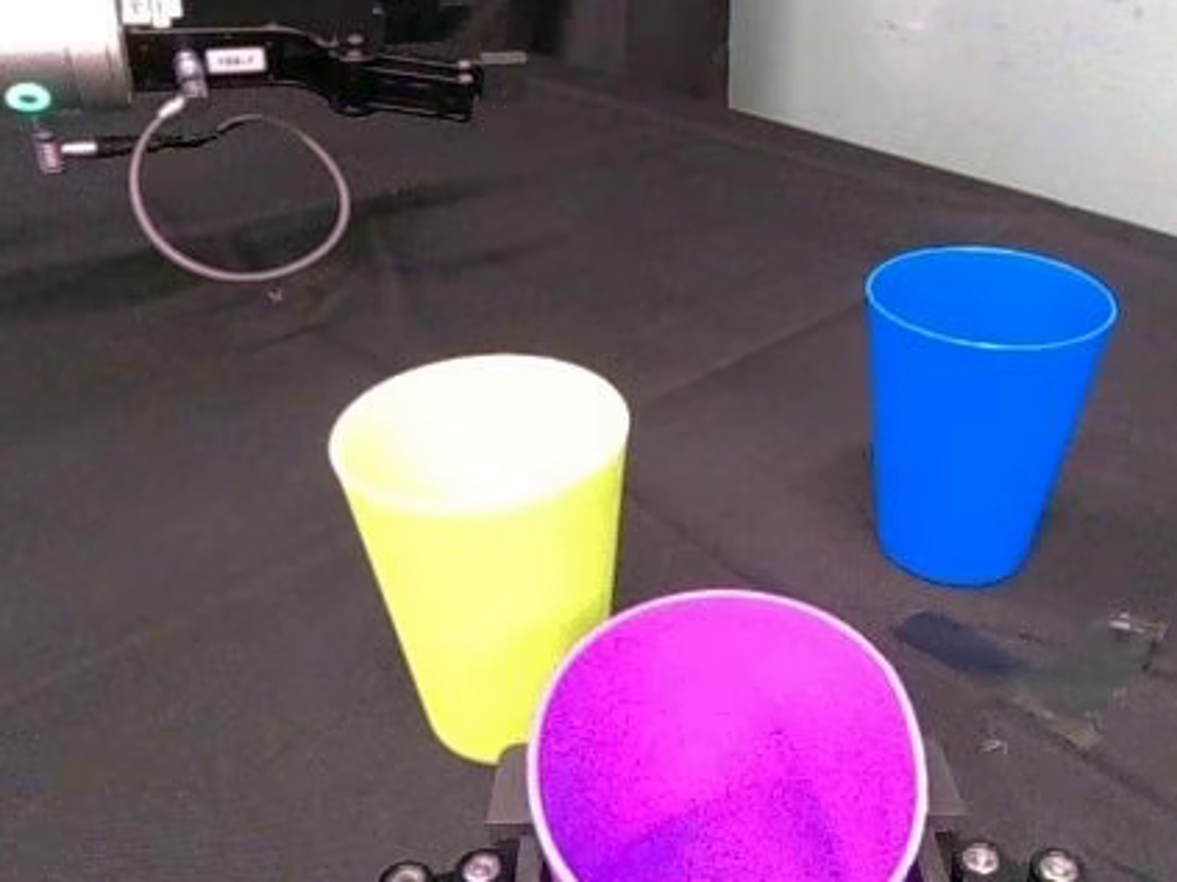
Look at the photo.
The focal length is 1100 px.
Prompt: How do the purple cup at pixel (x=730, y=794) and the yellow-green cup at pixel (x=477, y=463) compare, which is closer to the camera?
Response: the purple cup

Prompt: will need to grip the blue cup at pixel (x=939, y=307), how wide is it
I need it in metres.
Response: 0.053 metres

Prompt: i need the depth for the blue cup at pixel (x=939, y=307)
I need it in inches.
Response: 12.6 inches

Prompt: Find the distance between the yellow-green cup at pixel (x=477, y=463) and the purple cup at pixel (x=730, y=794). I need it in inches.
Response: 4.3 inches

